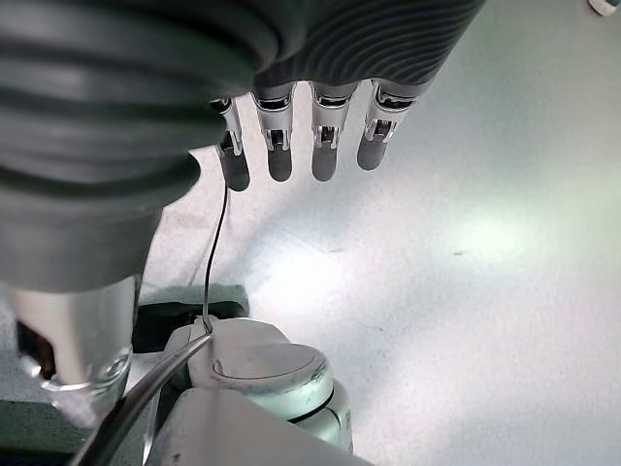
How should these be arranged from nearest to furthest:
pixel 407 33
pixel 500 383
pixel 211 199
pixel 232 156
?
pixel 407 33, pixel 232 156, pixel 211 199, pixel 500 383

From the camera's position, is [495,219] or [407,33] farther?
[495,219]

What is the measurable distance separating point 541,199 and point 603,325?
1.142 ft

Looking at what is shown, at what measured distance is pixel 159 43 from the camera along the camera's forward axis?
0.125 feet

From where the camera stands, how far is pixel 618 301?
0.737m

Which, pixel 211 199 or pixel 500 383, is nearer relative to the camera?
pixel 211 199

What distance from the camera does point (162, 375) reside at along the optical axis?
16.7 cm

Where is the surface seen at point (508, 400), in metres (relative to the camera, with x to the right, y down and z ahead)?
(0.462, 0.333, 0.664)

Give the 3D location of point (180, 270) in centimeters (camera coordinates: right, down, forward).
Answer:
(-19.4, 4.0, 52.2)

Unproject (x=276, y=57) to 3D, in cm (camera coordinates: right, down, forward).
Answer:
(-0.4, -3.5, 5.8)

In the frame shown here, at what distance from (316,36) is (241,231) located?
19.50 inches

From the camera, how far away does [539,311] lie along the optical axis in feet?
2.251

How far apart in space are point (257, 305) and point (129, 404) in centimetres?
42.5

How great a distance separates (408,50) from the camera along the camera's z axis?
71 millimetres

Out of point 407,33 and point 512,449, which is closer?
point 407,33

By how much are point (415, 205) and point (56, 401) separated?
638 mm

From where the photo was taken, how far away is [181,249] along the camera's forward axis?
20.62 inches

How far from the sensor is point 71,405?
0.077 metres

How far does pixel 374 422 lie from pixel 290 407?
512mm

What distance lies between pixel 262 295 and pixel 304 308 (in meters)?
0.082

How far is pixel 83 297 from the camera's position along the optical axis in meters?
0.057

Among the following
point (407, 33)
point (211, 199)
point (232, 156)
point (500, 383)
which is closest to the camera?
point (407, 33)

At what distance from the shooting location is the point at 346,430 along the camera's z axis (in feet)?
0.615
